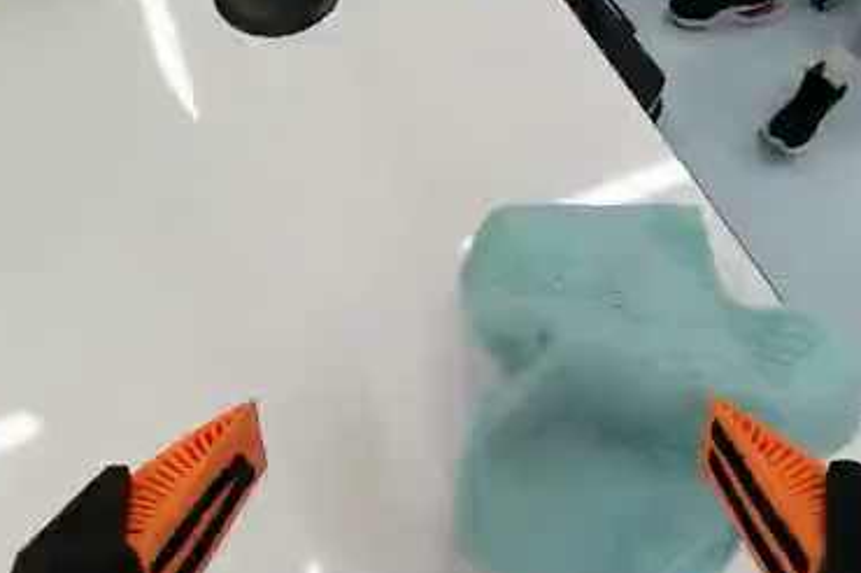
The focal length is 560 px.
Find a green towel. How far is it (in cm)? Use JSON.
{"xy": [610, 329], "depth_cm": 23.3}
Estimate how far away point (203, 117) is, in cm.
35.7
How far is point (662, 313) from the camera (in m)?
0.256
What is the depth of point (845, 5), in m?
1.510
